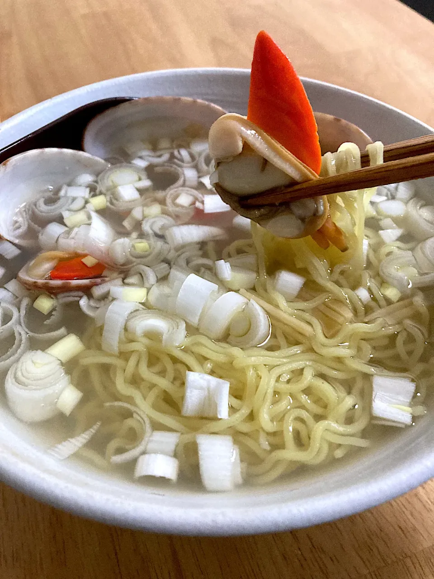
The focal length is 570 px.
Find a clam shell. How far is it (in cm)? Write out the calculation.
Pixel: (148, 123)
Endpoints: (84, 136), (221, 108)
Size in pixels = sqrt((221 - 84)^2 + (136 - 108)^2) = 140 px
Actual size ≈ 6.0 cm
Distance = focal length * actual size / size in pixels = 570 * 6.0 / 140 = 24.4 cm
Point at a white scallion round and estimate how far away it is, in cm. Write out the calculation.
Pixel: (35, 386)
Endpoints: (25, 421), (44, 352)
Size in pixels = sqrt((44 - 25)^2 + (421 - 352)^2) = 72 px
Actual size ≈ 2.2 cm
Distance = focal length * actual size / size in pixels = 570 * 2.2 / 72 = 17.4 cm
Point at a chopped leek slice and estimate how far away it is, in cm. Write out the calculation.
Pixel: (219, 462)
Endpoints: (210, 434), (226, 490)
Size in pixels = sqrt((226 - 210)^2 + (490 - 434)^2) = 58 px
Actual size ≈ 1.6 cm
Distance = focal length * actual size / size in pixels = 570 * 1.6 / 58 = 15.7 cm
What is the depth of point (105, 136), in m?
0.244
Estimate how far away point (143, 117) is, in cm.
24.4
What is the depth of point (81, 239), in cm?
21.1
